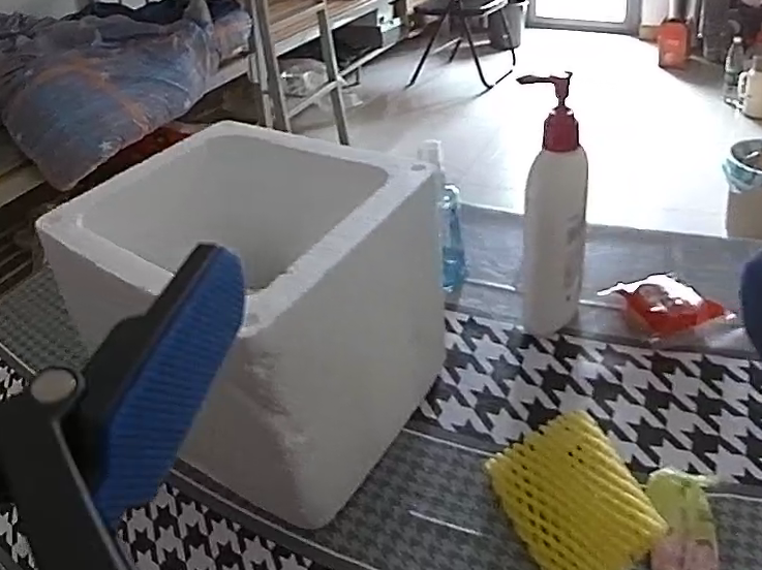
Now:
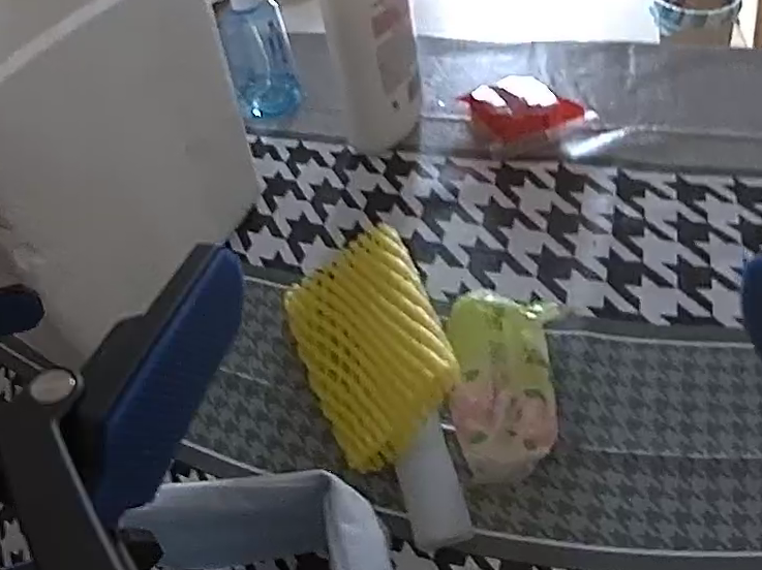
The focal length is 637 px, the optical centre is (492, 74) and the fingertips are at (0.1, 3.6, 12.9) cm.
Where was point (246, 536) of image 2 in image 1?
out of view
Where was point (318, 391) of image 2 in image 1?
[528, 541]
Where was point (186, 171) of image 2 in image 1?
[406, 356]
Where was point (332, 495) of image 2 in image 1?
out of view
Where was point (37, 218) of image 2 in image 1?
[305, 405]
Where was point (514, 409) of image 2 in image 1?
[693, 555]
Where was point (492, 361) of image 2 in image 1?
[681, 521]
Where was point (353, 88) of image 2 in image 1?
[537, 283]
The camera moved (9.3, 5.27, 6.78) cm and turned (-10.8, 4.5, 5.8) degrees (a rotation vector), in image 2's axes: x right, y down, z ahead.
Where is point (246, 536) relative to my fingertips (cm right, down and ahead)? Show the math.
Match in image 1: out of view, so can't triangulate
Depth ≈ 16.9 cm
Right of the camera ≈ -8.8 cm
Down from the camera ≈ 16.5 cm
Offset = (right, down, depth) - fingertips = (-8.8, 16.5, 16.9) - (0.1, 3.6, 12.9) = (-8.9, 12.9, 4.0) cm
Between the fingers? no
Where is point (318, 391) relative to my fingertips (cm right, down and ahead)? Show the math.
Match in image 1: (528, 541)
Lens distortion: too large to triangulate
Depth ≈ 24.1 cm
Right of the camera ≈ -7.4 cm
Down from the camera ≈ 13.6 cm
Offset = (right, down, depth) - fingertips = (-7.4, 13.6, 24.1) - (0.1, 3.6, 12.9) = (-7.5, 10.0, 11.2) cm
Between the fingers? no
